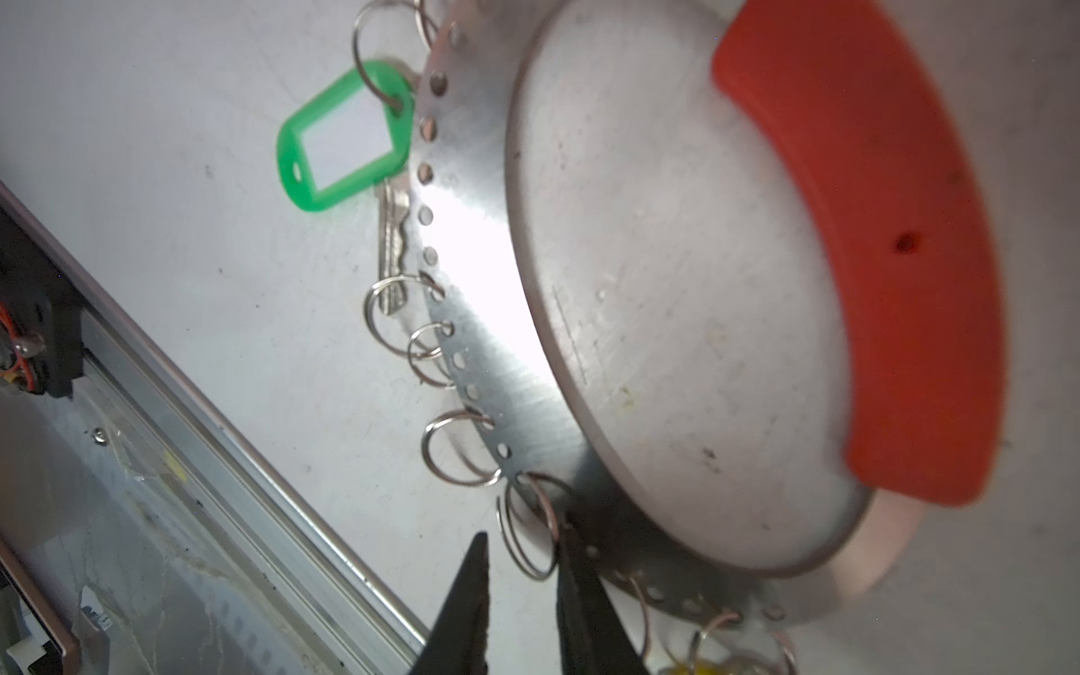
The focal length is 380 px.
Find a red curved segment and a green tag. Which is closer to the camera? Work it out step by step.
Red curved segment: pixel (815, 64), depth ≈ 5.5 cm
Green tag: pixel (343, 142), depth ≈ 9.3 cm
Comparison: 5.5 < 9.3
Closer: red curved segment
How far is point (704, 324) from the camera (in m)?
0.073
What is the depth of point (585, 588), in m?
0.072
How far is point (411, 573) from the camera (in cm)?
13.3
